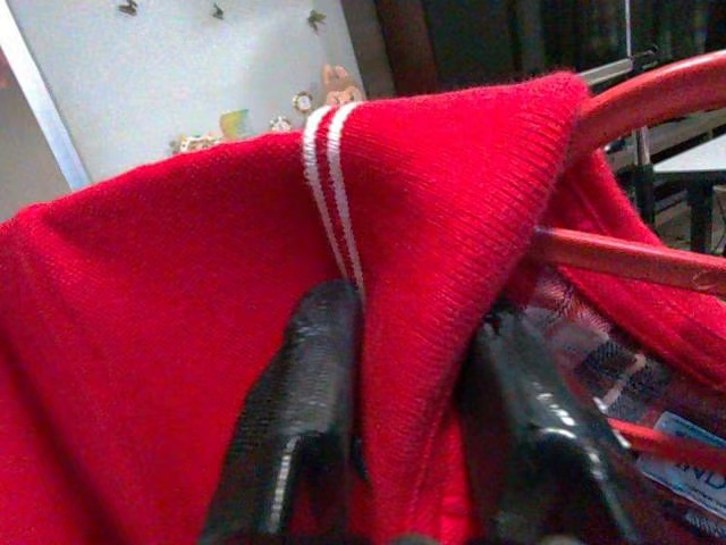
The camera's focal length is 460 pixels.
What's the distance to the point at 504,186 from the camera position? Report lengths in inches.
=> 2.6 in.
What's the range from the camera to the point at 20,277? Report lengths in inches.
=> I'd estimate 4.3 in.
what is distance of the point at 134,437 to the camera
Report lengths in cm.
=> It's about 12.3 cm away.
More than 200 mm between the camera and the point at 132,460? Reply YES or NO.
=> NO
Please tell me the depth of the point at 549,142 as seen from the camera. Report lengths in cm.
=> Estimated at 6.8 cm.
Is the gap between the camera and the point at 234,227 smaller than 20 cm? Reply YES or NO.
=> YES
